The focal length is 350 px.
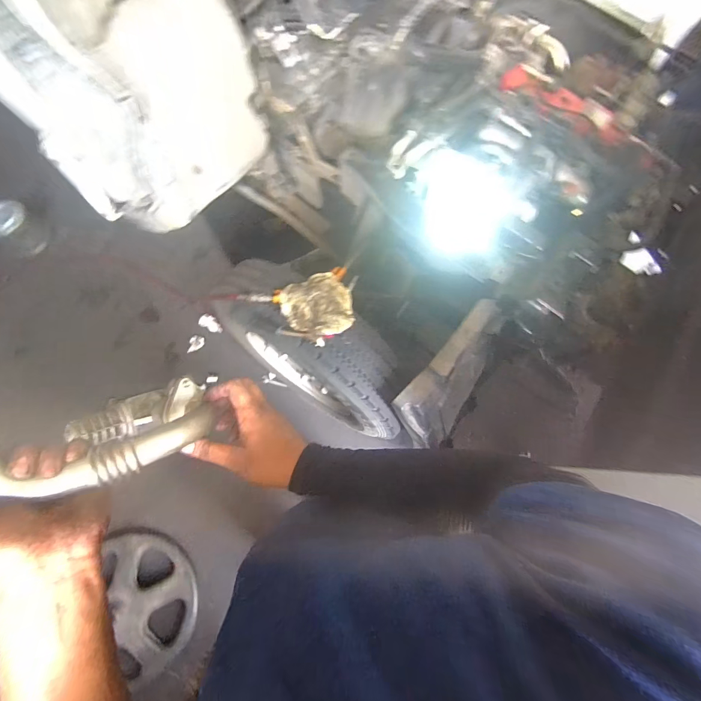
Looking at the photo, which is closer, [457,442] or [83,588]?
[83,588]

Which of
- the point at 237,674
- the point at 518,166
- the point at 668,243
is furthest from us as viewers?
the point at 668,243

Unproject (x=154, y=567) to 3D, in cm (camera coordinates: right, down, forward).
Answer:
(-68.4, 76.0, 122.8)

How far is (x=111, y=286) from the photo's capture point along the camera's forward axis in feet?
5.166

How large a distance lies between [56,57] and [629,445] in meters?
1.409

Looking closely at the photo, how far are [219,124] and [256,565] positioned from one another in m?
0.924

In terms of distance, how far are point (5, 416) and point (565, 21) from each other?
243.4 centimetres

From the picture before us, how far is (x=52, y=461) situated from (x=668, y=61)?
1.736 m

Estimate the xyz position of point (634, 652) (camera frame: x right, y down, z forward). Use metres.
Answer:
(0.107, 0.114, 0.133)

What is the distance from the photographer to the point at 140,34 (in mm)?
675

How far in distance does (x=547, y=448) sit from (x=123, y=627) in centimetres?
169.6

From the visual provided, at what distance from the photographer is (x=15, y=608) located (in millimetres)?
265

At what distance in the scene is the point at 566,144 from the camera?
2.827 feet

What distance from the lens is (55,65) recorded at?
0.558m

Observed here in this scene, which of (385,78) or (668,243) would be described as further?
(668,243)

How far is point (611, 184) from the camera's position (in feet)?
2.750

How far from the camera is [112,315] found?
1564 millimetres

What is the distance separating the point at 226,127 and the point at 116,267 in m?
1.057

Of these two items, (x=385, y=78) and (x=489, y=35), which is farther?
(x=489, y=35)

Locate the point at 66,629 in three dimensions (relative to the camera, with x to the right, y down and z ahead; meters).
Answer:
(-0.225, 0.221, 0.278)

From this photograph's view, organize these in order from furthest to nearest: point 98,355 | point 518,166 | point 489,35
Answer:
point 98,355, point 489,35, point 518,166

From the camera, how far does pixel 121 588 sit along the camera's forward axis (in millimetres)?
1178

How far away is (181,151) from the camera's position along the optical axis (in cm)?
80.2
